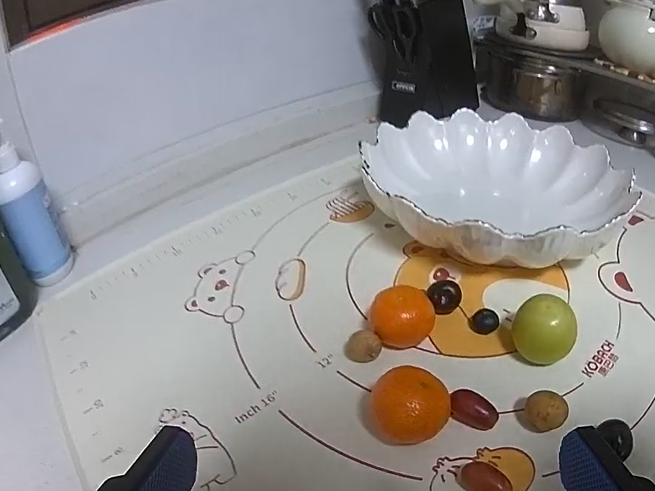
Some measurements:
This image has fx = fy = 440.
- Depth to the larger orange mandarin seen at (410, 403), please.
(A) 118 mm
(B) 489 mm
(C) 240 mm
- C
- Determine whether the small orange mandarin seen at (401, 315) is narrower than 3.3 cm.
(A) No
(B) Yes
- A
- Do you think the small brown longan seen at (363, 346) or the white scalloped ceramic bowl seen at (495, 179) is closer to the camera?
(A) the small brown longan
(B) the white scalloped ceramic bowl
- A
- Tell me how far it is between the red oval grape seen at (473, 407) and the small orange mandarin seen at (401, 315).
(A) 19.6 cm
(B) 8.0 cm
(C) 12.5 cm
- B
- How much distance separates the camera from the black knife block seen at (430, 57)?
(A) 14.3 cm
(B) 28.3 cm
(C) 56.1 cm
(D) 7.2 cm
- C
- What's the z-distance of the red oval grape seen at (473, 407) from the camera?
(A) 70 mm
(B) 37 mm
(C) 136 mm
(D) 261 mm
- D
